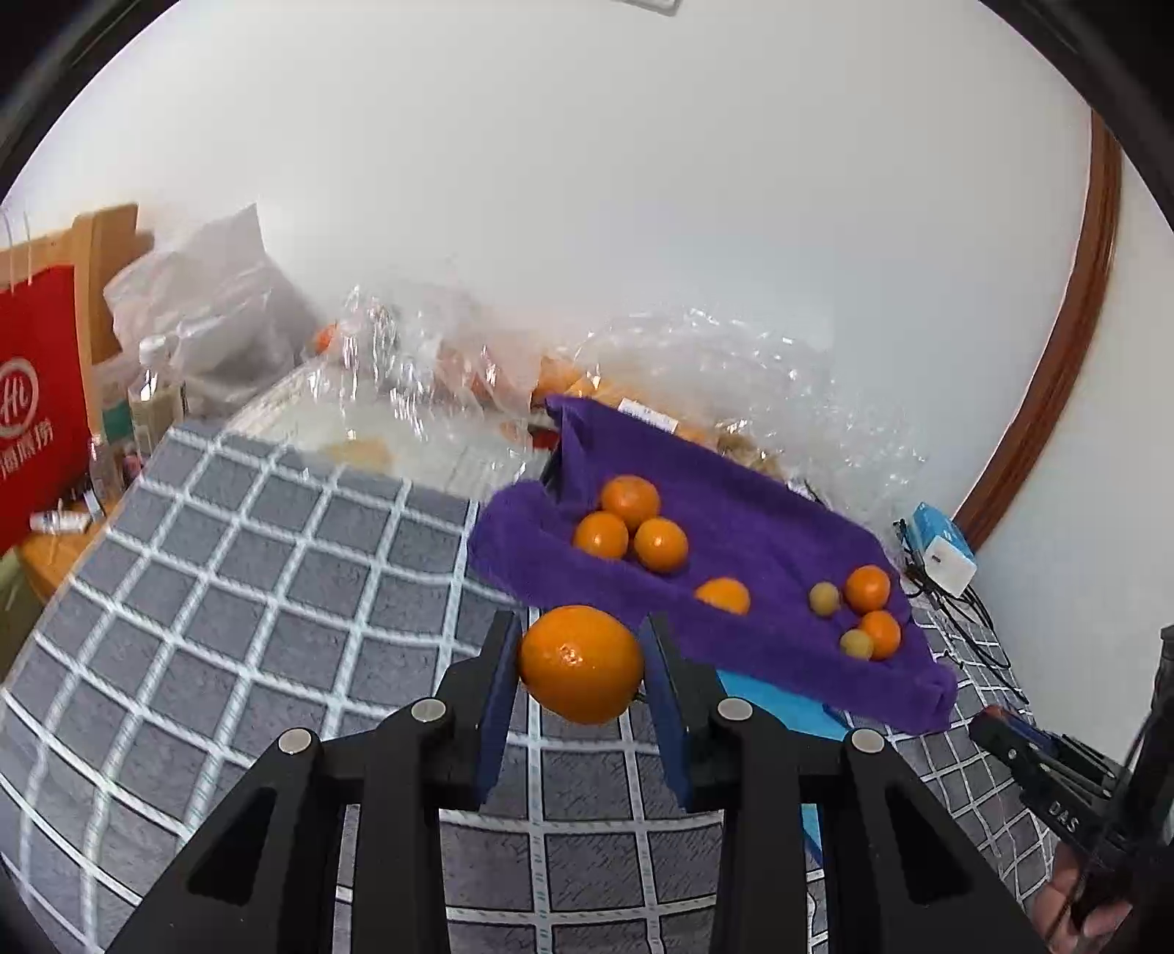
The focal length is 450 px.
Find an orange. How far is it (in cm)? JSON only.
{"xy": [580, 664], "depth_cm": 9.8}
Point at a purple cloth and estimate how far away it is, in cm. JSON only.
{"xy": [748, 528], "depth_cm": 37.4}
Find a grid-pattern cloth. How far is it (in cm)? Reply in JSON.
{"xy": [258, 591], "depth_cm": 17.3}
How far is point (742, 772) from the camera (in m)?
0.06
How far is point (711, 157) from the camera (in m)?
0.36
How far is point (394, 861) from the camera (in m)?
0.04
